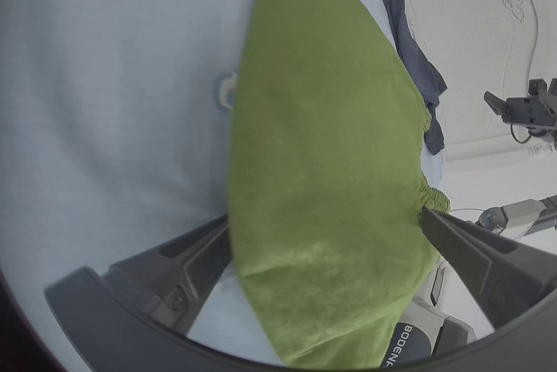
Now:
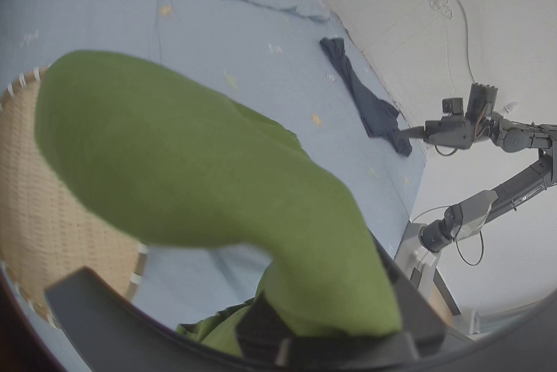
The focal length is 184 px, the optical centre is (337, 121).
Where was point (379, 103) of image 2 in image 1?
[426, 65]
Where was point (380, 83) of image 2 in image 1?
hidden
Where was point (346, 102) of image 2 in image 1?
[386, 34]
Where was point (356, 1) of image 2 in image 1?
out of view
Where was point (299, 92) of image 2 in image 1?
out of view
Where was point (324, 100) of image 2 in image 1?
[361, 1]
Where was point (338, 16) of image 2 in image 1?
out of view
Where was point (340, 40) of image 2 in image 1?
out of view
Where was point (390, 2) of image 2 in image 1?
out of view
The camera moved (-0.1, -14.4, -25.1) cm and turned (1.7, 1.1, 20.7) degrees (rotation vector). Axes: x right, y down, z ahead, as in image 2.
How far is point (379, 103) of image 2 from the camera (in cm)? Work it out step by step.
In image 1: (426, 65)
Lens distortion: too large to triangulate
Estimated depth ≈ 71.8 cm
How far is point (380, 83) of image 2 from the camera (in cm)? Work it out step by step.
In image 1: hidden, so can't triangulate
Estimated depth ≈ 104.8 cm
